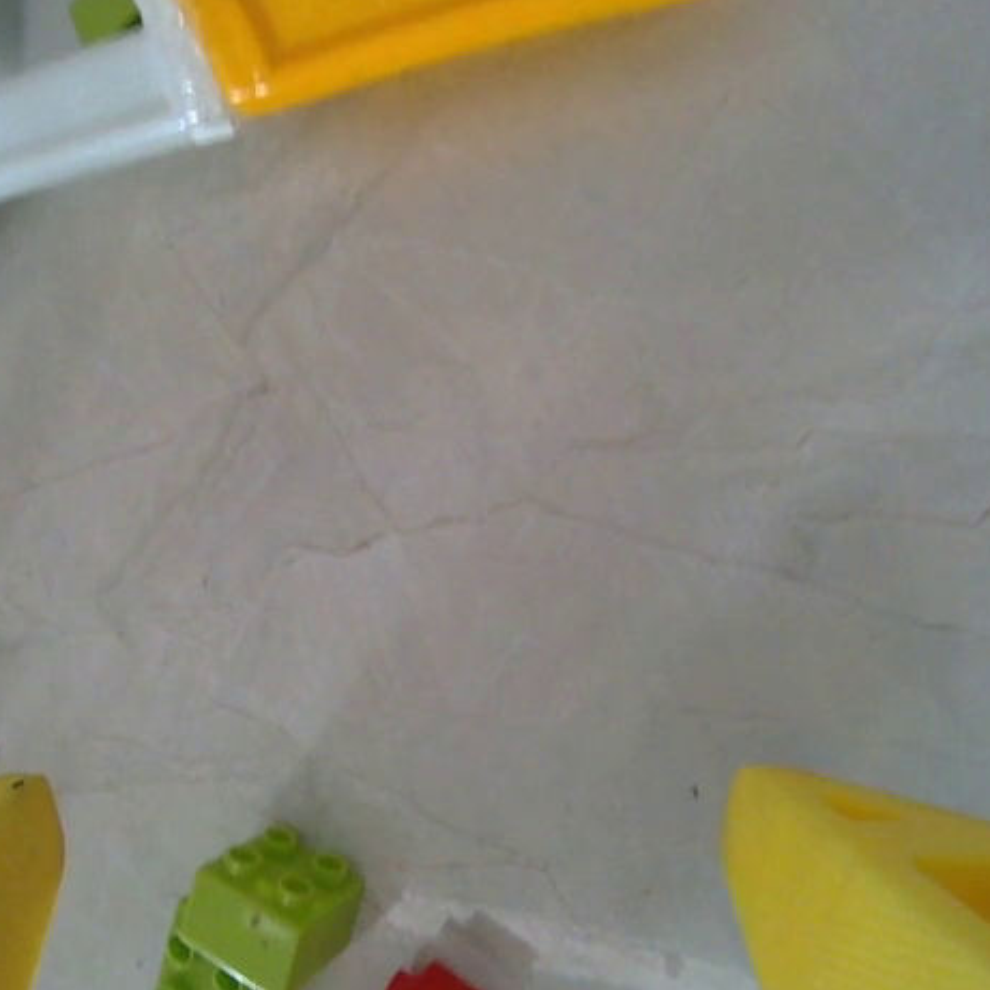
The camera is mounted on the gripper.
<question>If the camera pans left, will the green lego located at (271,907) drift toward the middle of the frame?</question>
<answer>Yes</answer>
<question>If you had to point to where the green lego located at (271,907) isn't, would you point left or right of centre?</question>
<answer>Right</answer>
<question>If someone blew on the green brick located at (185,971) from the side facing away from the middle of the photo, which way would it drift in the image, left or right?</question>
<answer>Right</answer>
